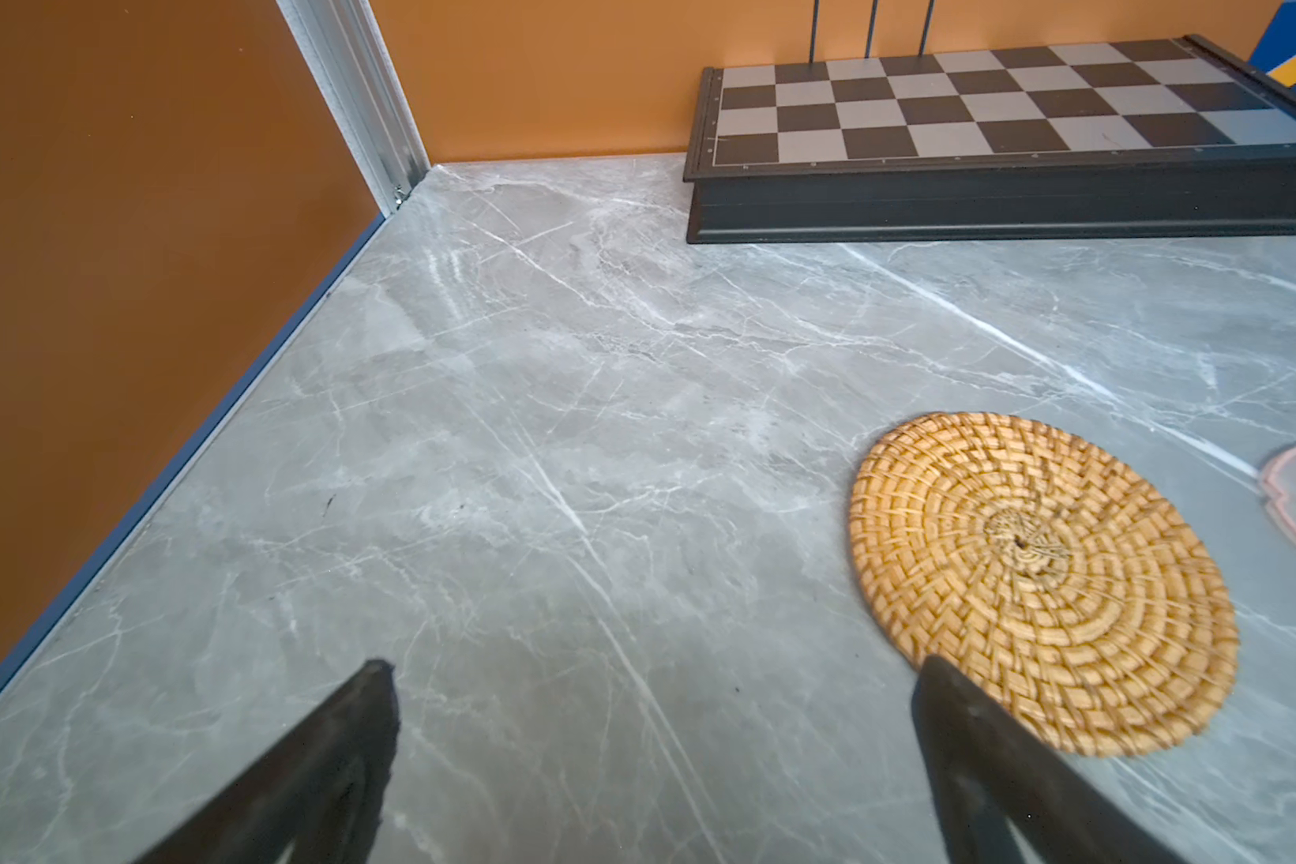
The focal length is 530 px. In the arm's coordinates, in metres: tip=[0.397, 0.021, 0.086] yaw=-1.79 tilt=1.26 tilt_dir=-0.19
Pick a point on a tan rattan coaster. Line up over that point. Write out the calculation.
Tan rattan coaster: pixel (1034, 570)
Going straight down, the gripper lands at: (675, 789)
Gap right in the image ~ 0.117 m
Gap up in the image ~ 0.050 m
Image right, in the arm's axes = (cos(yaw), sin(yaw)) = (cos(-1.79), sin(-1.79)) = (-0.217, -0.976)
Image up, in the arm's axes = (-sin(yaw), cos(yaw)) = (0.976, -0.217)
Move = gap right * image right + gap up * image up = 0.117 * (-0.217, -0.976) + 0.050 * (0.976, -0.217) = (0.023, -0.125) m
Goal = tip + move = (0.397, 0.021) + (0.023, -0.125) = (0.420, -0.104) m
Distance to move = sqrt(0.023**2 + (-0.125)**2) = 0.127 m
Lined up before the move (within 0.02 m)? 0.127 >= 0.02, so no
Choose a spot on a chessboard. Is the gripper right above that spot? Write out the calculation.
Chessboard: pixel (1151, 103)
Going straight down, the gripper lands at: (675, 789)
Gap right in the image ~ 0.270 m
Gap up in the image ~ 0.271 m
Image right, in the arm's axes = (cos(yaw), sin(yaw)) = (cos(-1.79), sin(-1.79)) = (-0.217, -0.976)
Image up, in the arm's axes = (-sin(yaw), cos(yaw)) = (0.976, -0.217)
Move = gap right * image right + gap up * image up = 0.270 * (-0.217, -0.976) + 0.271 * (0.976, -0.217) = (0.206, -0.322) m
Goal = tip + move = (0.397, 0.021) + (0.206, -0.322) = (0.603, -0.301) m
Distance to move = sqrt(0.206**2 + (-0.322)**2) = 0.382 m
Lined up (within 0.02 m)? 0.382 >= 0.02, so no
